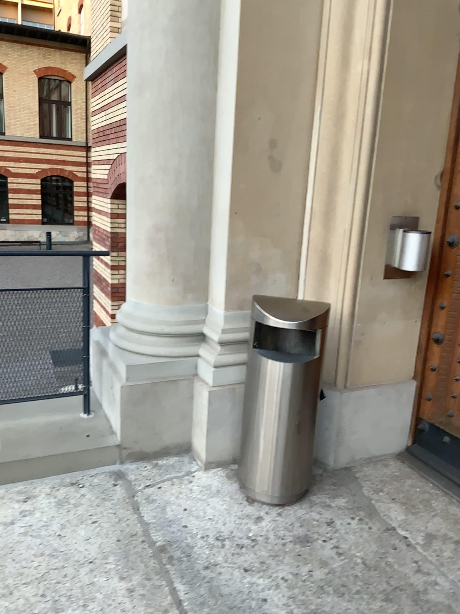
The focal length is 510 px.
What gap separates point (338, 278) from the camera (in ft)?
9.24

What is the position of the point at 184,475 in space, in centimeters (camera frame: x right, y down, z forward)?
(-25, 96, 282)

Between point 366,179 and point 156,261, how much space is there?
4.10 feet

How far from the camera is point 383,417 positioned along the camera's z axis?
3098 millimetres

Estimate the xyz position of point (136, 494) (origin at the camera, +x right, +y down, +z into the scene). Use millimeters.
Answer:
(-475, 994, 2623)

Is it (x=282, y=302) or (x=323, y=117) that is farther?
(x=323, y=117)

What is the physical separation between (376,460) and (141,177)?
2195 millimetres

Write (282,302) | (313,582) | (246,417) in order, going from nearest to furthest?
1. (313,582)
2. (282,302)
3. (246,417)

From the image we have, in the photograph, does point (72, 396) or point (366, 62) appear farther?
point (72, 396)

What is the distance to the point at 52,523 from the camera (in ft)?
7.79

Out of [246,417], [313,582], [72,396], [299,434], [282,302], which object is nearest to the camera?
[313,582]

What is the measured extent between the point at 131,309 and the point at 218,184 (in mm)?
912

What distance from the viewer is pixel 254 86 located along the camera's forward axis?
2.71 m

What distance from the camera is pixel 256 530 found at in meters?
2.42

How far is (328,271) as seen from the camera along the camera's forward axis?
9.37 ft

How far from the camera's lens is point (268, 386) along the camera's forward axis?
2480mm

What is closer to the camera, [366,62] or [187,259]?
[366,62]

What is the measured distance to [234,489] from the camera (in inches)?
108

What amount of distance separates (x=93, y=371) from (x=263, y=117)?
6.39 ft

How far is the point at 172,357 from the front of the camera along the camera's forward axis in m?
2.97

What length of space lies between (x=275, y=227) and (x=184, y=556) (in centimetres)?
175

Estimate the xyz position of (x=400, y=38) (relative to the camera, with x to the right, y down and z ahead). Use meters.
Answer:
(0.86, -1.32, 2.57)

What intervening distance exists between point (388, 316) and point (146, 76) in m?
1.91
